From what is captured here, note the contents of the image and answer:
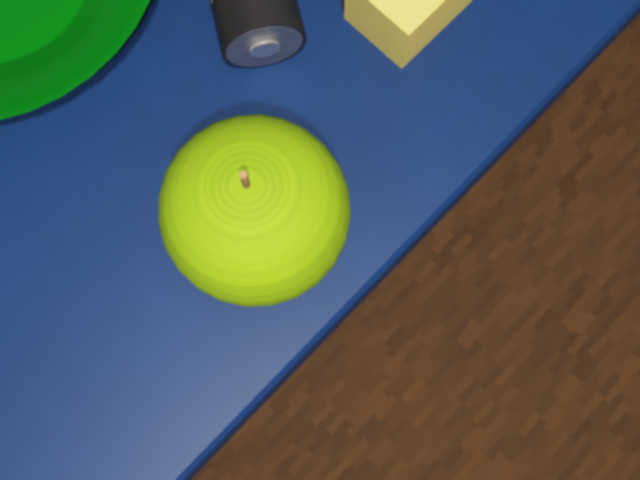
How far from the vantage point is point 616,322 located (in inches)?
46.81

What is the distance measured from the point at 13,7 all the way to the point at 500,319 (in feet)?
3.224

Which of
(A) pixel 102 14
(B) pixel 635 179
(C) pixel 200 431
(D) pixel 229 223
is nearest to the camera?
(D) pixel 229 223

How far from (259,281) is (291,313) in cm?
4.8

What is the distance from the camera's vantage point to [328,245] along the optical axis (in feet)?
0.830

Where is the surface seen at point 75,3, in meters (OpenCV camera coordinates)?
(-0.098, -0.095, 0.318)

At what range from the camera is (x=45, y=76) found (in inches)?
11.79

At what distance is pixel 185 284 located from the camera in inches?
11.62

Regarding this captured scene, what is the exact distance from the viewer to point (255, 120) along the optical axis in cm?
25.6

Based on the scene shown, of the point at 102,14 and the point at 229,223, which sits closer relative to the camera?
the point at 229,223

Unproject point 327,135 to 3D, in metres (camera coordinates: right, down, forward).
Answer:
(0.003, -0.041, 0.308)

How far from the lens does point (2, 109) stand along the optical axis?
29.0 cm

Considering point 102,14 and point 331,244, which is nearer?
point 331,244

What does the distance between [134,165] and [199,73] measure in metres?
0.045

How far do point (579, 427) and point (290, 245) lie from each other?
1027mm

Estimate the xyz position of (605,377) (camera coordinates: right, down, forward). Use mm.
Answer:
(423, 204, 1170)

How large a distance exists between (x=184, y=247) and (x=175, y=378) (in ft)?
0.206

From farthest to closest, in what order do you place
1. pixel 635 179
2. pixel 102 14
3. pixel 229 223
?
pixel 635 179, pixel 102 14, pixel 229 223

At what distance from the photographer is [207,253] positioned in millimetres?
244

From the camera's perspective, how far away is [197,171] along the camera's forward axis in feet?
0.806

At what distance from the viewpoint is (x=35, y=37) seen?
1.032 ft

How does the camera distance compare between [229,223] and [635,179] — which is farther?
[635,179]
